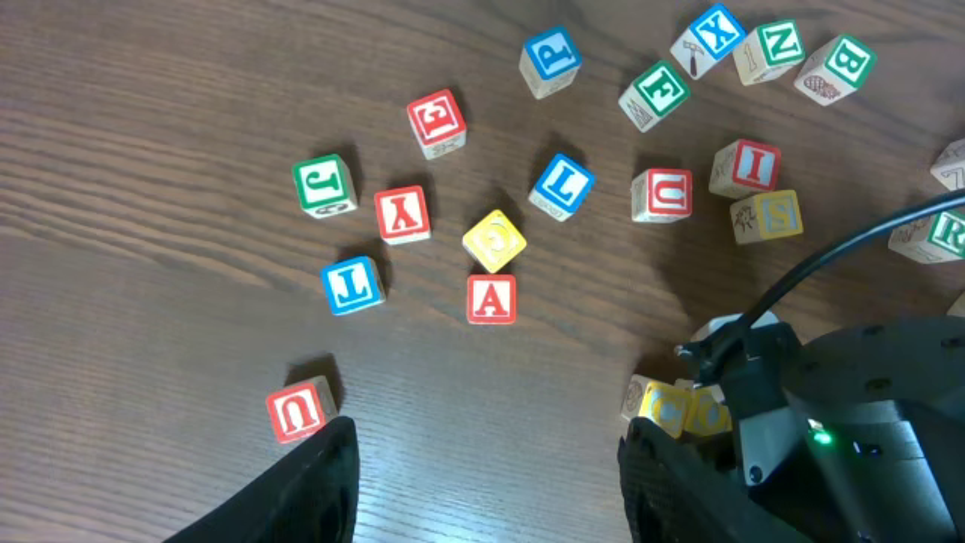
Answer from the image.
* **the yellow block at (493, 242) approach depth from fingertips:** 22 cm
